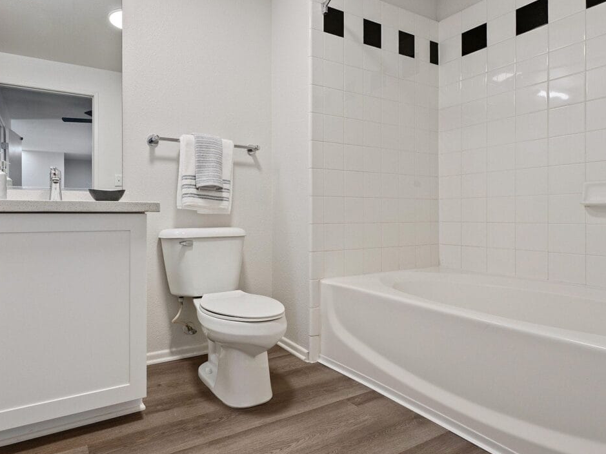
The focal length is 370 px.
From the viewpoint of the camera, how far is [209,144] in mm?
1913

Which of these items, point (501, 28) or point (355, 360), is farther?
point (501, 28)

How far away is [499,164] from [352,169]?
2.84 feet

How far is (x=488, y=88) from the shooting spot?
241 cm

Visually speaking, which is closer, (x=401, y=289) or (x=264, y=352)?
(x=264, y=352)

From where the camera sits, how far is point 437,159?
8.71ft

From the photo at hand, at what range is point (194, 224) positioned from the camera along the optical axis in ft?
6.51

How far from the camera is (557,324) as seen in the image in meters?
1.94

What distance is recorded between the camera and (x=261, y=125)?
224 cm

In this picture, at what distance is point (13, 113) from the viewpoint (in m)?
1.47

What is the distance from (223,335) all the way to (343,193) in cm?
107

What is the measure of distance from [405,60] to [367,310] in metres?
1.59

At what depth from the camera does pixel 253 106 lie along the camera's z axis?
2205 mm

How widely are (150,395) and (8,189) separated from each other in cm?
110

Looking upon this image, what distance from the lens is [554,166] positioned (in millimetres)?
2166

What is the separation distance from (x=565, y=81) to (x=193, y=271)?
6.86ft

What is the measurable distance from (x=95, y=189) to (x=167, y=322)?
80 cm

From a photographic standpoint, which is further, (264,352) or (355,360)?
(355,360)

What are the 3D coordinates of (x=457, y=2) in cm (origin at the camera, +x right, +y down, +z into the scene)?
(94, -143, 255)

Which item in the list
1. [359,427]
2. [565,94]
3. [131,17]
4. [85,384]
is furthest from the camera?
[565,94]

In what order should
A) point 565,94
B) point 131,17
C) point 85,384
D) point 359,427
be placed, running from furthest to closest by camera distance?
point 565,94
point 131,17
point 359,427
point 85,384

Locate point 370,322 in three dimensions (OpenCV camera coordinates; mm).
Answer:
(284, 431, 1780)

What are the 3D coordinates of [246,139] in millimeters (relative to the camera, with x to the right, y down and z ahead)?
(-350, -520, 2177)
